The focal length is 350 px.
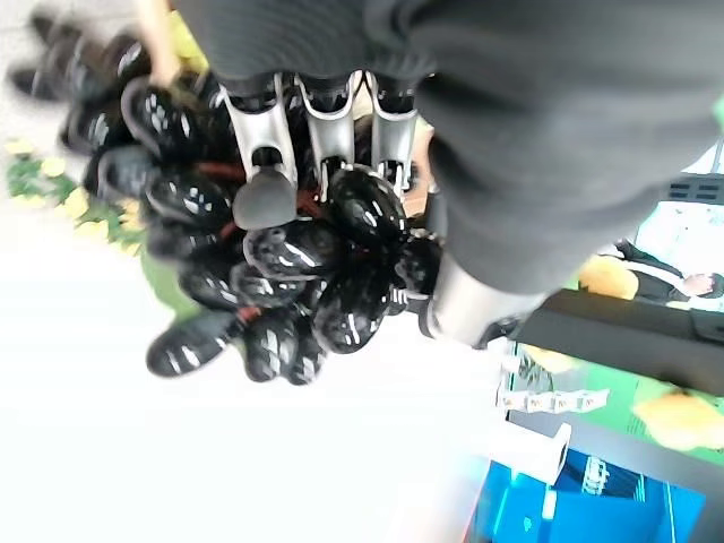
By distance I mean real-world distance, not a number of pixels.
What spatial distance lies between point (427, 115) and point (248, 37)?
0.127 feet

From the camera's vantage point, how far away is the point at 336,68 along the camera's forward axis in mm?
71

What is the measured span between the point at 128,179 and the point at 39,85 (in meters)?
0.069

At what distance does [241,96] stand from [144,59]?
6.4cm

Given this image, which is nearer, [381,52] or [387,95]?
[381,52]

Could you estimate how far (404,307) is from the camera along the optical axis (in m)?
0.128

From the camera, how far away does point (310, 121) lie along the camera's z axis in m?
0.126

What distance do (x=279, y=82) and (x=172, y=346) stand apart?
98mm

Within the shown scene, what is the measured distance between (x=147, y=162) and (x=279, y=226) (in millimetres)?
62

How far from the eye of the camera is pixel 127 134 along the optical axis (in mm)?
131

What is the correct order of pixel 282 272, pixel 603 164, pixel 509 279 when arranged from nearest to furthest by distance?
1. pixel 603 164
2. pixel 509 279
3. pixel 282 272

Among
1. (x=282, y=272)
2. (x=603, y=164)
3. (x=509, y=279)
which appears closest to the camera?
(x=603, y=164)

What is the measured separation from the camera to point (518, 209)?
0.059 metres

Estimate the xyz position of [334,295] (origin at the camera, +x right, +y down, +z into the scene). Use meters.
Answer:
(-0.011, 0.001, 0.106)

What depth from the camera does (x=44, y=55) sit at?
14.5cm

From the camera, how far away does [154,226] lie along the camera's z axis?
0.127m

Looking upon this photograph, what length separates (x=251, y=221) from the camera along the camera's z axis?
0.318 feet

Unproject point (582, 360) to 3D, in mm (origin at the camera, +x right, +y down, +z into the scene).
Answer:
(108, 35, 182)

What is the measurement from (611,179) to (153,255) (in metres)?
0.134

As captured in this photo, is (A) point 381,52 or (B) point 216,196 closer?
(A) point 381,52

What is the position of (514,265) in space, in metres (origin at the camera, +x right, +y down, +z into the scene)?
(0.029, -0.005, 0.070)

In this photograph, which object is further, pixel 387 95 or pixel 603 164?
pixel 387 95

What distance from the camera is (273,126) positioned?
0.107 meters
